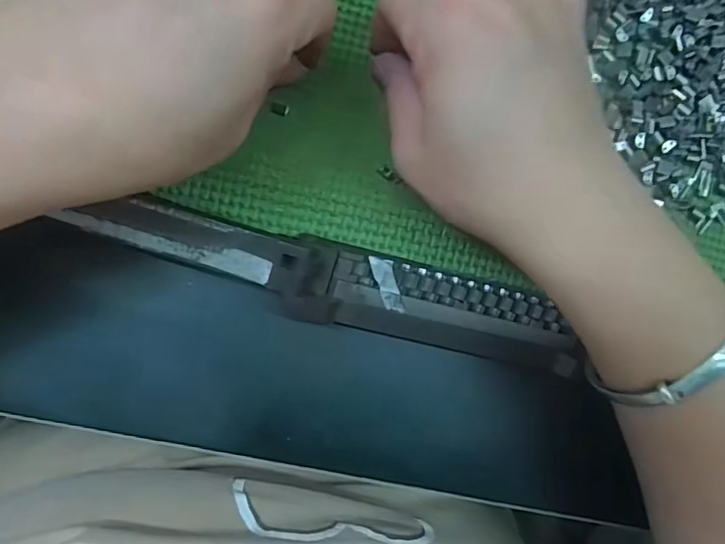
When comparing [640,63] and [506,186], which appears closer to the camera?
[506,186]

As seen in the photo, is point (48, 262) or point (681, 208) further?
point (681, 208)

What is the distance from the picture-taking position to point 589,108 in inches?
7.05

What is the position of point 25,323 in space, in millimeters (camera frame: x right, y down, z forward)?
(-134, 20, 204)

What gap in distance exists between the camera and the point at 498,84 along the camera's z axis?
15.2 cm

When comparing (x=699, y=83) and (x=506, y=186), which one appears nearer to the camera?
(x=506, y=186)

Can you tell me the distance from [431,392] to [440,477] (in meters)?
0.04

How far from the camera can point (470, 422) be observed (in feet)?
0.77

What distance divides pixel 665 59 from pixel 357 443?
8.68 inches

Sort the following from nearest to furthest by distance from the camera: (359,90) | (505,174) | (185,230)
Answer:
1. (505,174)
2. (185,230)
3. (359,90)

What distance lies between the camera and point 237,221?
0.21 meters

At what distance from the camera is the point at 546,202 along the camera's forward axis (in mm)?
163

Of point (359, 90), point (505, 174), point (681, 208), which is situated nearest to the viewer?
point (505, 174)

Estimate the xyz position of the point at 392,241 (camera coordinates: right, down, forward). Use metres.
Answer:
(0.013, -0.013, 0.220)

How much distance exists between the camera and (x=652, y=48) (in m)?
0.24

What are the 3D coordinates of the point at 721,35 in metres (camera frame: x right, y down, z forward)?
(0.161, -0.106, 0.237)

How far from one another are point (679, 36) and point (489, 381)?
0.586ft

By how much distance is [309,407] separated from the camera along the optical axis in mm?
224

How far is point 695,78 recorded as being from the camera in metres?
0.23

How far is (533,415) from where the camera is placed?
23.1 centimetres

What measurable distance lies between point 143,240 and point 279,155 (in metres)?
0.06

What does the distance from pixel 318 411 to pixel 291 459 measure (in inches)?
0.89

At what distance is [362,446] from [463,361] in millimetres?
59
